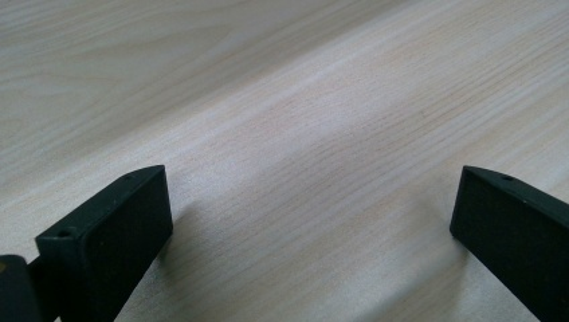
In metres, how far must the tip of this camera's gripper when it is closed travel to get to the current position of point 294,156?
0.043

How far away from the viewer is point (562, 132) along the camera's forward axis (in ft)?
0.541

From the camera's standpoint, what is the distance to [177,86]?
0.575 feet

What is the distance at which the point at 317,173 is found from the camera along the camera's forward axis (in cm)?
15.1

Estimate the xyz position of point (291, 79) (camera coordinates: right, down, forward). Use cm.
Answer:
(0.4, -5.0, 17.9)

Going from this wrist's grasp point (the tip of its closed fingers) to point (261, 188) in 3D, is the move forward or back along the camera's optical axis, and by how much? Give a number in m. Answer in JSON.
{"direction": "forward", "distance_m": 0.033}

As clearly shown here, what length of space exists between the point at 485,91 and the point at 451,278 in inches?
4.64

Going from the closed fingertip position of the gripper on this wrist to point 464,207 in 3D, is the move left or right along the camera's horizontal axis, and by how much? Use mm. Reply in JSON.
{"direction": "right", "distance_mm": 50}

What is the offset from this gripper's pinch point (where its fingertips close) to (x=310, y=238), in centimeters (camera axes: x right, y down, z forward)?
(0.3, 2.8, 2.2)

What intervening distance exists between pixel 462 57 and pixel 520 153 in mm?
74

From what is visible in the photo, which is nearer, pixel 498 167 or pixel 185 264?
pixel 185 264

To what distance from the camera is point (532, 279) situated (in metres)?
0.073

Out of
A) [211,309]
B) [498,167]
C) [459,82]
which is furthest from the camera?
[459,82]

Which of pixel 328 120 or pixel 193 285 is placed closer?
pixel 193 285

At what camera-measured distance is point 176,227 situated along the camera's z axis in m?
0.136

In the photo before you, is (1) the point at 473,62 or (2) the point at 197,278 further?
(1) the point at 473,62

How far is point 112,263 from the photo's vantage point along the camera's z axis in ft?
0.221

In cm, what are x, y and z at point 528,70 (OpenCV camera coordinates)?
(15.7, -5.9, 18.6)

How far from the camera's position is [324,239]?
136mm

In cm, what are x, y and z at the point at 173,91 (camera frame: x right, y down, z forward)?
(-6.6, -4.2, 17.3)

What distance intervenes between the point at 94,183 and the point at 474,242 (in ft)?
0.509

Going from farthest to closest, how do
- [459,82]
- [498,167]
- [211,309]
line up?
[459,82], [498,167], [211,309]

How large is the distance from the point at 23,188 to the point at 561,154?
28.2cm

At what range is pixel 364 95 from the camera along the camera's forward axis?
175 millimetres

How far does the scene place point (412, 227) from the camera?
13.9cm

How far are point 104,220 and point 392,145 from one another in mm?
139
